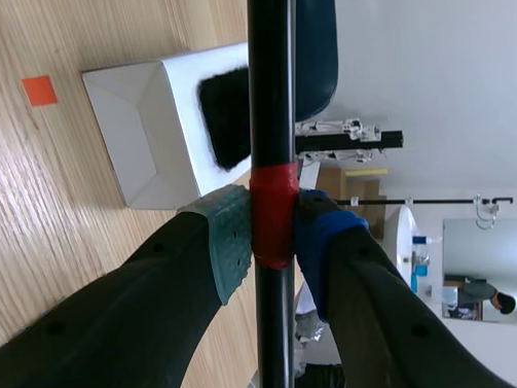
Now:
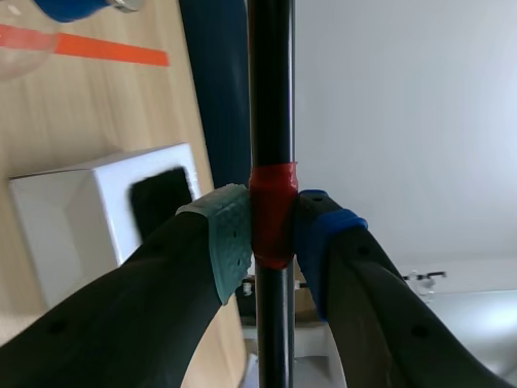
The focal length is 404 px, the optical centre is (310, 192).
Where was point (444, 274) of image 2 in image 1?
[511, 200]
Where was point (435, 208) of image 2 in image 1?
[509, 130]
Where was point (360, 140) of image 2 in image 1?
[433, 51]
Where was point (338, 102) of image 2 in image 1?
[412, 7]
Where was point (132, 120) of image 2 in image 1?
[197, 16]
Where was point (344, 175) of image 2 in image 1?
[412, 90]
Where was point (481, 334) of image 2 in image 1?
out of view
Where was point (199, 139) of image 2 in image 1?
hidden
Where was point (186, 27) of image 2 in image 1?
out of view
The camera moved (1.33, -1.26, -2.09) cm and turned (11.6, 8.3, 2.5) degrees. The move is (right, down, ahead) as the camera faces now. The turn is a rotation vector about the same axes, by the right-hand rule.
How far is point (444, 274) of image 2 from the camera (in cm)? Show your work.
Same point in image 1: (511, 200)
Lens distortion: small
With the camera's turn undone = (511, 200) rotated by (-11.6, -8.3, -2.5) degrees = (448, 273)
Parallax in x = 448 - 444 = 4 px, too small to triangulate
Depth ≈ 224.2 cm
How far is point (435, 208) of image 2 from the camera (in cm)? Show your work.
Same point in image 1: (509, 130)
Lens distortion: small
With the camera's turn undone = (509, 130) rotated by (-11.6, -8.3, -2.5) degrees = (438, 207)
Parallax in x = 438 - 435 = 3 px, too small to triangulate
Depth ≈ 197.4 cm
